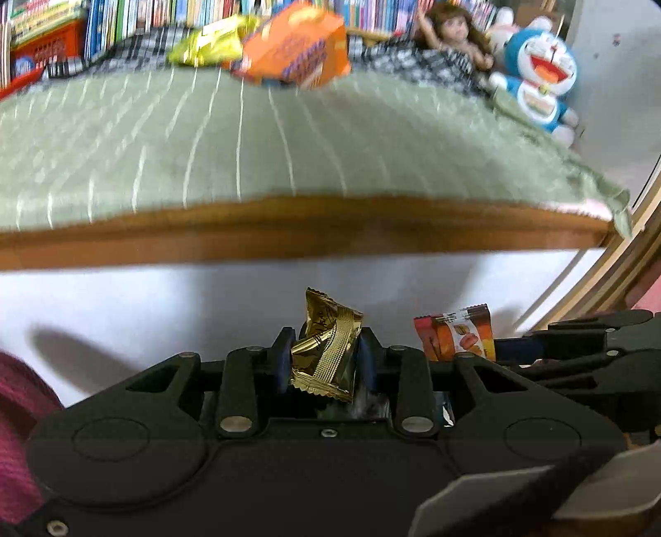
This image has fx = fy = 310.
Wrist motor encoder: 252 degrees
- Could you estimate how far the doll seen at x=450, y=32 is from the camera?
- I'd estimate 523 mm.
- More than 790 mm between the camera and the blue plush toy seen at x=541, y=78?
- no
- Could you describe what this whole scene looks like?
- A black gripper is in the foreground with a shiny gold wrapped packet between its jaws, and another small packet sits to the right. Behind it is a raised wooden-edged surface with a striped cloth, holding snack bags, a doll and a plush toy. Rows of books line the back.
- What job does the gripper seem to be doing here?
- Picking up or moving small wrapped packets
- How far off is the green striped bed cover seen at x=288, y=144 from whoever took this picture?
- Somewhere near 196 mm.
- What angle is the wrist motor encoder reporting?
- 252 degrees
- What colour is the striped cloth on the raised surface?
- Pale green with white stripes
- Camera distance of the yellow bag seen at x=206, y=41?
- 280 mm, roughly.
